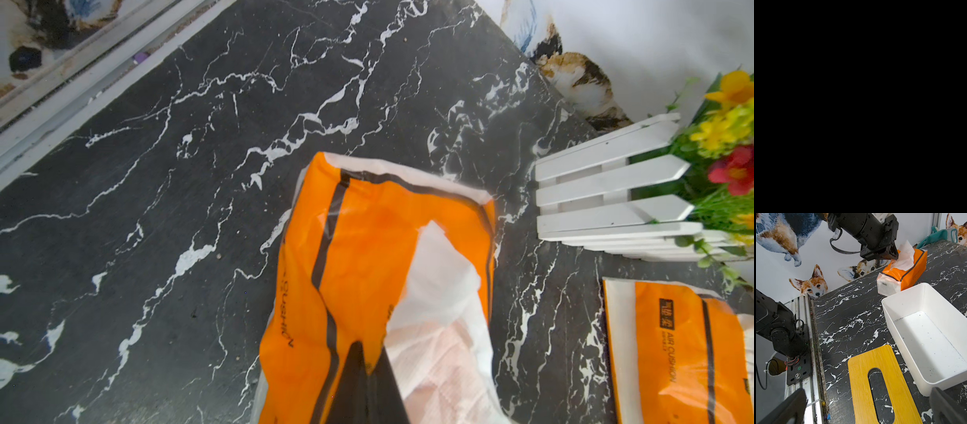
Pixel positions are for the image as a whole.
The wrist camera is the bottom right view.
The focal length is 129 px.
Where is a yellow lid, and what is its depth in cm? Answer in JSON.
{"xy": [861, 383], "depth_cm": 30.6}
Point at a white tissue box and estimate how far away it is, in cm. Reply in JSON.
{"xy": [958, 323], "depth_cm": 26.8}
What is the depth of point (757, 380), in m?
0.379
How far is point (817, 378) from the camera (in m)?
0.344
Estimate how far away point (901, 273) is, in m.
0.365
